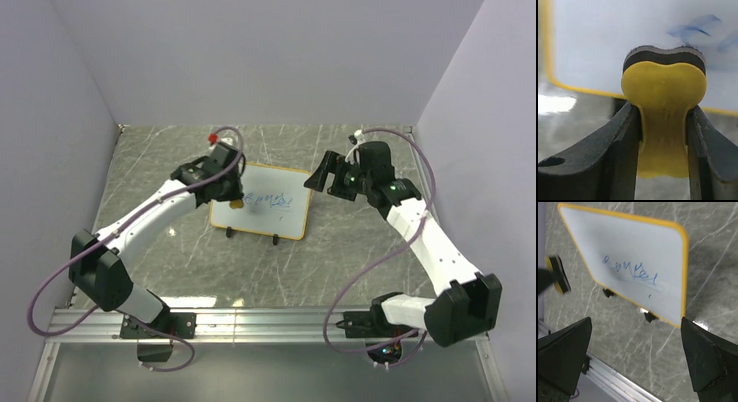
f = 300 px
Hey, which is nearer the camera, the point at [724, 156] or the yellow block located at [663, 93]?
(A) the point at [724, 156] (B) the yellow block located at [663, 93]
A
Which one is less deep in the scene, the point at [638, 136] or the point at [696, 0]?
(A) the point at [696, 0] (B) the point at [638, 136]
B
14 centimetres — is the point at [732, 26] closer than that to the camera?
(A) Yes (B) No
B
Please report the distance between the lens and the point at [602, 180].
(A) 7.2 centimetres (B) 3.4 centimetres
A
What's the camera's distance to the point at [717, 10]?
(A) 14.4 centimetres (B) 40.6 centimetres (C) 28.8 centimetres (D) 20.4 centimetres
D
Is the point at [624, 176] out past 20 centimetres from the camera?
(A) Yes (B) No
B
